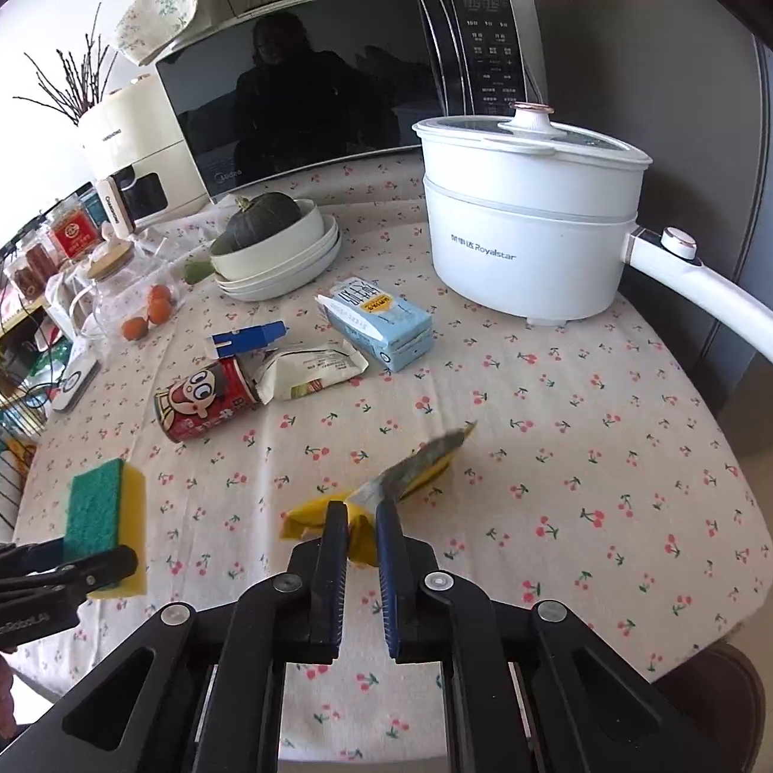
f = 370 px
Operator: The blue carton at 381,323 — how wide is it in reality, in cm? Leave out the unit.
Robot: 5.5
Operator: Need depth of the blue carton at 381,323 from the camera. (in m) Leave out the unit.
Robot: 0.290
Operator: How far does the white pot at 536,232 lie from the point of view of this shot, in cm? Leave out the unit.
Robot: 23.7
